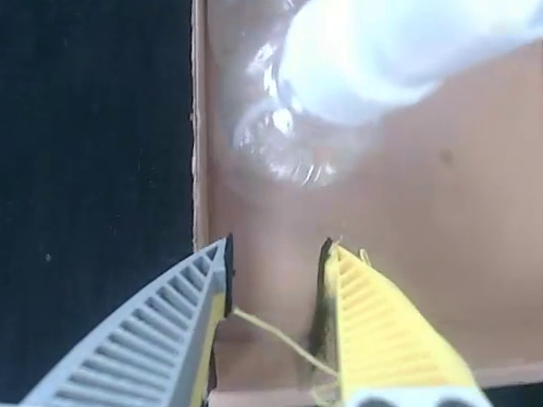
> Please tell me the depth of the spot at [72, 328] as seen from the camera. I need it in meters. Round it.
0.19 m
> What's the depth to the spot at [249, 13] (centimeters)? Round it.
20 cm
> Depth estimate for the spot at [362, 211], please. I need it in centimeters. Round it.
20 cm
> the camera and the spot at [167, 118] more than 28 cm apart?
No
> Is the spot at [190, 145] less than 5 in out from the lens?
No
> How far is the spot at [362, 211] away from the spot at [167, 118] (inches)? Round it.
3 in
